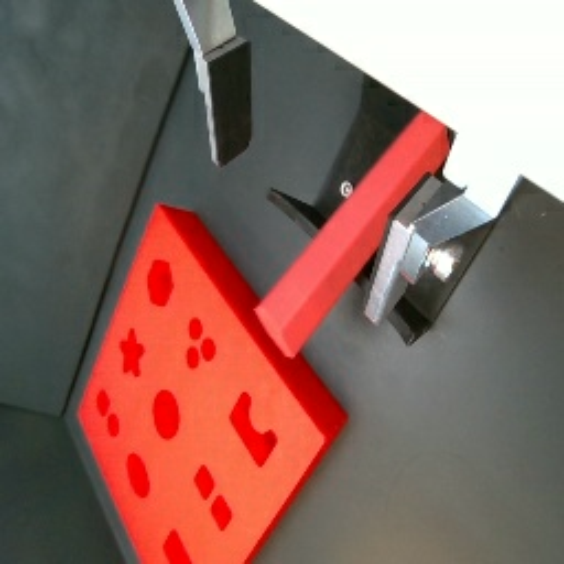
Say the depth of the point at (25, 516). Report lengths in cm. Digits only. 42.7
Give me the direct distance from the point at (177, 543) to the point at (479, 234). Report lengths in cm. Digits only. 33.6
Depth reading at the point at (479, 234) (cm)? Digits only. 23.3
